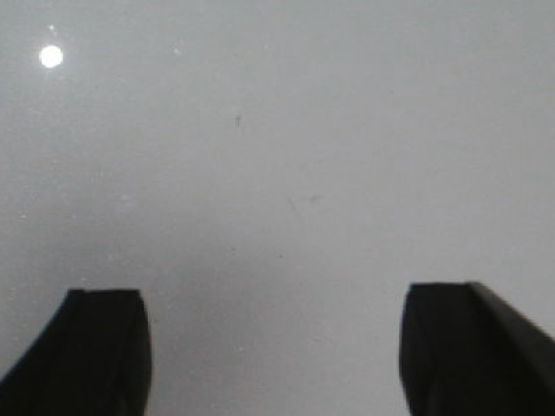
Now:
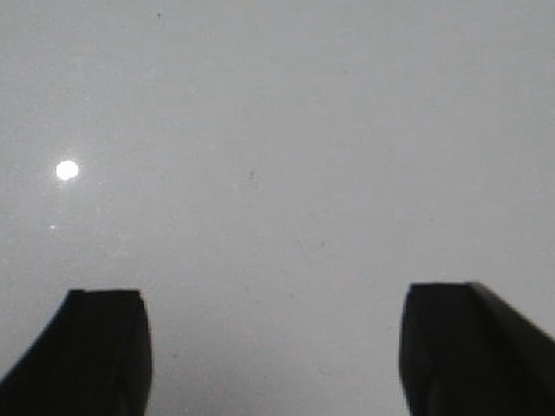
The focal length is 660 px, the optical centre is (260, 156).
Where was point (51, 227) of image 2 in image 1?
[21, 175]
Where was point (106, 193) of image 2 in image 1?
[81, 137]
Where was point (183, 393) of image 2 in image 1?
[167, 358]
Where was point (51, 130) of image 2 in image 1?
[17, 62]
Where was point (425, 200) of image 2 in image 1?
[430, 148]
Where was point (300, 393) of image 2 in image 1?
[290, 359]
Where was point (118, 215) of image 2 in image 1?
[95, 162]
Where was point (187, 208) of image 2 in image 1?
[171, 155]
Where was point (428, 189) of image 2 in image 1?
[434, 136]
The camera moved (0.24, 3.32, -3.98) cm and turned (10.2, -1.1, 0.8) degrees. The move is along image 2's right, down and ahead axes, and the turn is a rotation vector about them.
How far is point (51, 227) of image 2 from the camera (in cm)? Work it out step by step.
In image 1: (21, 175)
Lens distortion: small
Without the rotation = (21, 175) rotated by (-10.2, 1.1, -0.8) degrees = (31, 297)
Disparity in y = 297 − 227 = 70 px
Pixels from centre = 297 − 156 = 141 px
Depth = (focal length × move down − pixels from centre × move ahead) ÷ disparity = (660 × 3.32 − 141 × (-3.98)) ÷ 70 = (2191.2 − (-561.18)) ÷ 70 = 2752.38 ÷ 70 = 39.3 cm
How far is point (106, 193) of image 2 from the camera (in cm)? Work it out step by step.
In image 1: (81, 137)
Lens distortion: small
Without the rotation = (81, 137) rotated by (-10.2, 1.1, -0.8) degrees = (93, 257)
Disparity in y = 257 − 193 = 64 px
Pixels from centre = 257 − 156 = 101 px
Depth = (focal length × move down − pixels from centre × move ahead) ÷ disparity = (660 × 3.32 − 101 × (-3.98)) ÷ 64 = (2191.2 − (-401.98)) ÷ 64 = 2593.18 ÷ 64 = 40.5 cm
